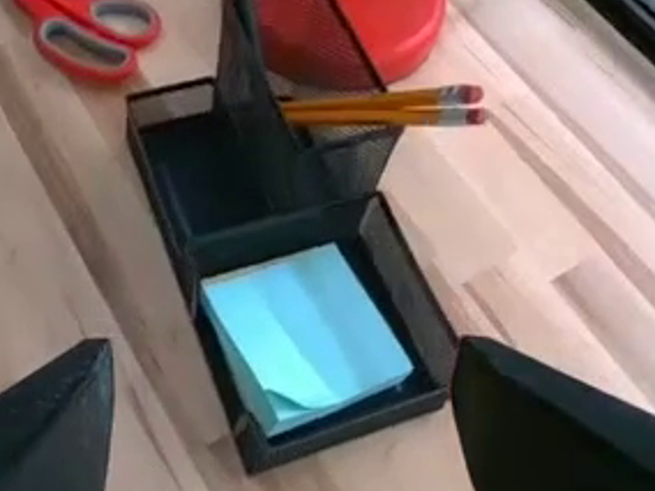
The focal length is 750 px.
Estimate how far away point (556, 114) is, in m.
0.483
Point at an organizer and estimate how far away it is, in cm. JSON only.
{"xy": [261, 187], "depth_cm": 38.6}
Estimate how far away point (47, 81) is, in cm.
45.7
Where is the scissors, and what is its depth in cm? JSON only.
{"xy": [81, 42], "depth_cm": 46.9}
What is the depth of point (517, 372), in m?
0.090
